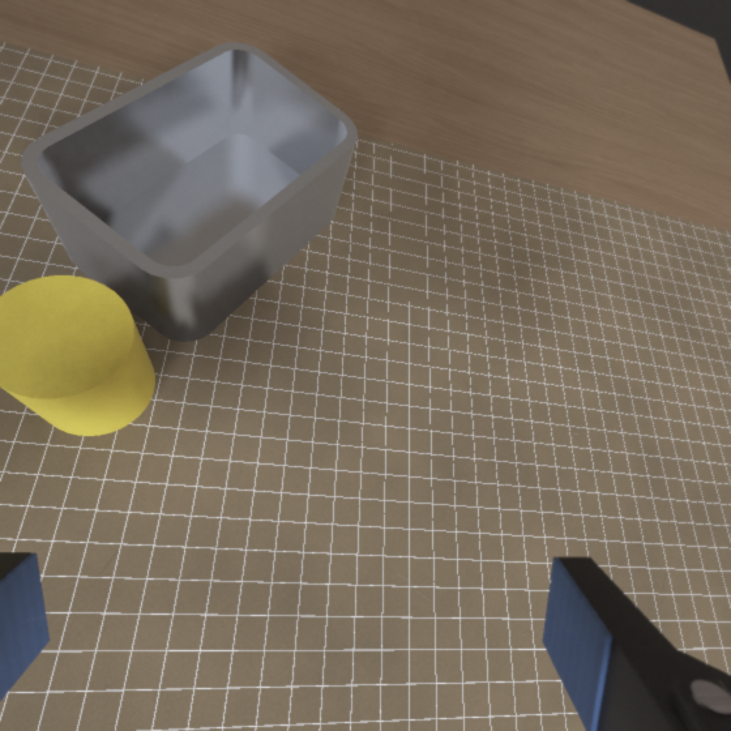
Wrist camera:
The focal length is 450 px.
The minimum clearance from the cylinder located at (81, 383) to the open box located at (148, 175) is 1 centimetre.
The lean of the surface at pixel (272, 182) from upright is 90 degrees.
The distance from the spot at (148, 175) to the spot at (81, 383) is 11 centimetres.
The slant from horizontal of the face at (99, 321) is 0 degrees.
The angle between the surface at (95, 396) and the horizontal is 90 degrees.
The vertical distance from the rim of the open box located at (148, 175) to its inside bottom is 4 centimetres.
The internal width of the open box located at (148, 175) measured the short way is 6 centimetres.
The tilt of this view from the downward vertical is 27 degrees.
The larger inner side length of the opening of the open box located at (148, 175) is 10 centimetres.
